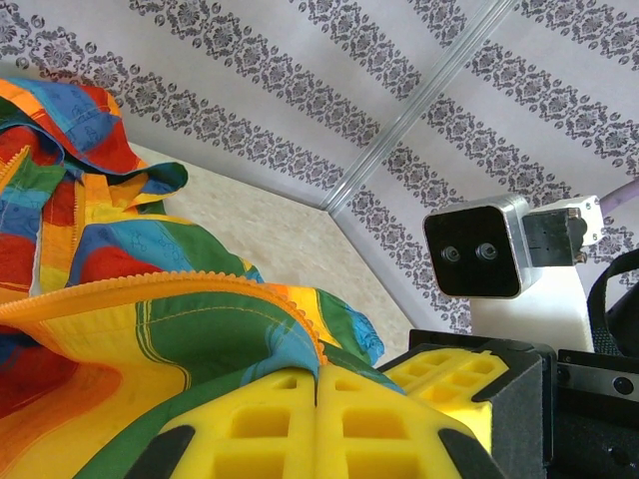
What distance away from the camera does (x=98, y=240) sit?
281 millimetres

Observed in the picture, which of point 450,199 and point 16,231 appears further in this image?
point 450,199

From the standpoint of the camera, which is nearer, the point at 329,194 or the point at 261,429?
the point at 261,429

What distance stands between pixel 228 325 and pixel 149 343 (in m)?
0.02

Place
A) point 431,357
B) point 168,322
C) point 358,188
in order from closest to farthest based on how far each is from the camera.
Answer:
point 168,322, point 431,357, point 358,188

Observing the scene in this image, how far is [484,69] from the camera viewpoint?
806 mm

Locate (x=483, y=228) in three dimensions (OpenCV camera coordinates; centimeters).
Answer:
(7.2, -0.6, 16.6)

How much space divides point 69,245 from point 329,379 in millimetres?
364

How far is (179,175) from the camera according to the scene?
0.48 m

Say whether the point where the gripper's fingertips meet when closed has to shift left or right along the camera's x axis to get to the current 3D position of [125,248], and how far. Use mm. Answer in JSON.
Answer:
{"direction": "left", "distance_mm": 151}

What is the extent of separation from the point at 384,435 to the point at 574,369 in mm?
118

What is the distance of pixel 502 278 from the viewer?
164mm

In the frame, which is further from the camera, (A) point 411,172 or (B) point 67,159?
(A) point 411,172

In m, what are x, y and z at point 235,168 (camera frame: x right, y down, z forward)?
(-0.153, -0.147, 0.774)

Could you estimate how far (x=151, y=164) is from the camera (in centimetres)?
59.1

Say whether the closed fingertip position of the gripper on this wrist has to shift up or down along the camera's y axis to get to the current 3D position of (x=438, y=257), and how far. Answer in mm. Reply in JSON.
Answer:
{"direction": "up", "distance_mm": 27}

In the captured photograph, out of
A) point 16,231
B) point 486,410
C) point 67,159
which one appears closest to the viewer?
point 486,410

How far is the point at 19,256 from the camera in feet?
1.01

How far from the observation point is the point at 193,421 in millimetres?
66

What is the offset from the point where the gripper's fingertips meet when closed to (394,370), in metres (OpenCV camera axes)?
(0.031, 0.016, 0.060)

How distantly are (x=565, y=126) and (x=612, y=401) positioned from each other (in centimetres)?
70.7

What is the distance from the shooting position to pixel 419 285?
0.84m

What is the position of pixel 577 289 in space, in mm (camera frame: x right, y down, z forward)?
(112, 20, 164)

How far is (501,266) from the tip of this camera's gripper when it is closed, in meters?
0.11

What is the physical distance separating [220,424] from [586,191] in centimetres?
78.1

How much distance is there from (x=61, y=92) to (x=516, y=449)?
0.53 m

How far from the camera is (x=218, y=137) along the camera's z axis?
2.319 feet
